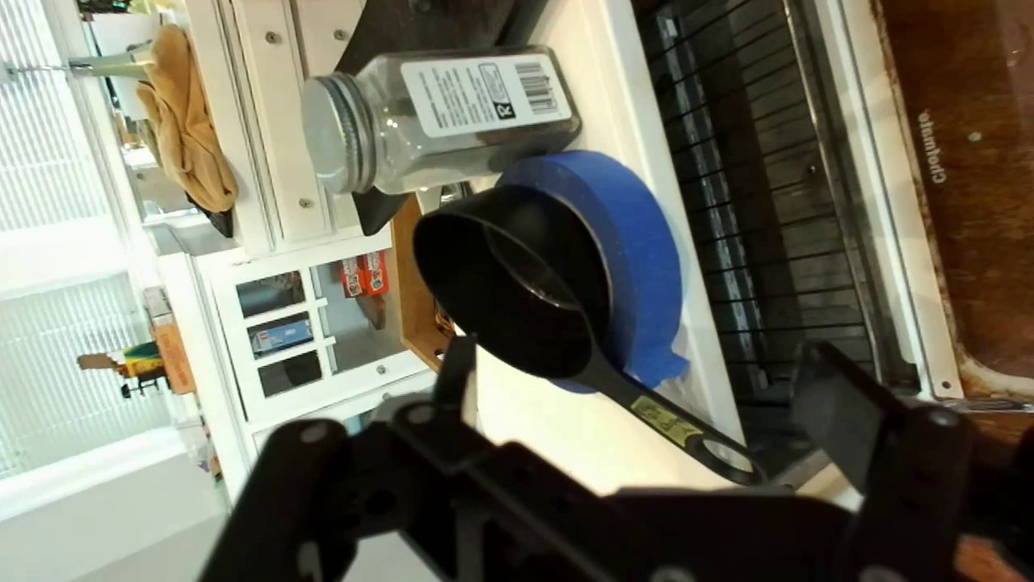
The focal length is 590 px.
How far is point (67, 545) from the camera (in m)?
2.039
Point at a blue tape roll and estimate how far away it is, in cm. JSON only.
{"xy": [579, 176], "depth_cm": 23.3}
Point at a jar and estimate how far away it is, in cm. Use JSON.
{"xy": [425, 122], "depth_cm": 21.6}
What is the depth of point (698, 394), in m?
0.240
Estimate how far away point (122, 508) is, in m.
2.108
